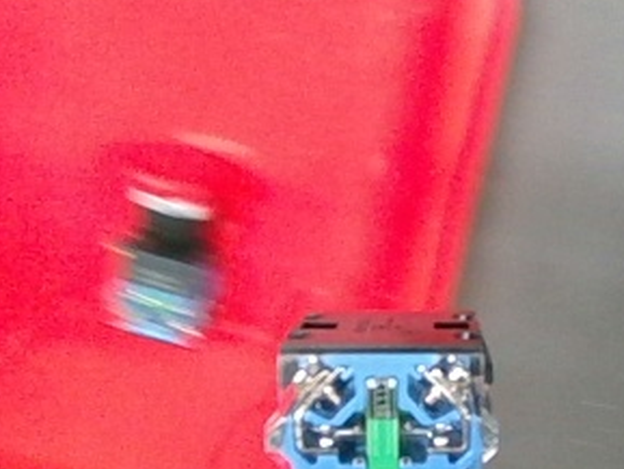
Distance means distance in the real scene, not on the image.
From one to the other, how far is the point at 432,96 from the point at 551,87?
48mm

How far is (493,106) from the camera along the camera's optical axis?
0.337 metres

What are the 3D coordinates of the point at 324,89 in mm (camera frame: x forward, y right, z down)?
(351, 7, -59)

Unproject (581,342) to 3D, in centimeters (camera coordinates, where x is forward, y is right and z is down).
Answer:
(35.9, 12.0, 4.8)

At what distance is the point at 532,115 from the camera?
335 mm

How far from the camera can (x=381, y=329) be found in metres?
0.150

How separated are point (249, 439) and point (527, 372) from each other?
0.141 metres

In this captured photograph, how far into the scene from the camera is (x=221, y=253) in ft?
1.265

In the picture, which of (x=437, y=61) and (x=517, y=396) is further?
(x=517, y=396)

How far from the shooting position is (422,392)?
0.133m

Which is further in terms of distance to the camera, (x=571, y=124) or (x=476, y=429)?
(x=571, y=124)

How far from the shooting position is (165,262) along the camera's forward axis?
1.189 ft

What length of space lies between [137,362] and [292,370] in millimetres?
287

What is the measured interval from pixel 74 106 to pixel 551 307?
0.729 ft

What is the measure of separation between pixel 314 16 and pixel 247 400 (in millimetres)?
181

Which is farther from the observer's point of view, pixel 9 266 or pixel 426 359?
pixel 9 266

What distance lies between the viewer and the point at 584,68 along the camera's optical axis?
1.064 ft

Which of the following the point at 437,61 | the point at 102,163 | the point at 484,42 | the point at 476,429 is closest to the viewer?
the point at 476,429

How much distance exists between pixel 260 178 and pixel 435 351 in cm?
24.4

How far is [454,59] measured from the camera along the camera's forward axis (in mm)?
324

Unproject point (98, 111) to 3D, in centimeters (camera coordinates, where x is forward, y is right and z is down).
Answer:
(37.9, -8.8, -5.1)

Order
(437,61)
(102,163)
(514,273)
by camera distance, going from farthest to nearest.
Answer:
(102,163) → (514,273) → (437,61)

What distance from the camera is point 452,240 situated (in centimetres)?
34.6
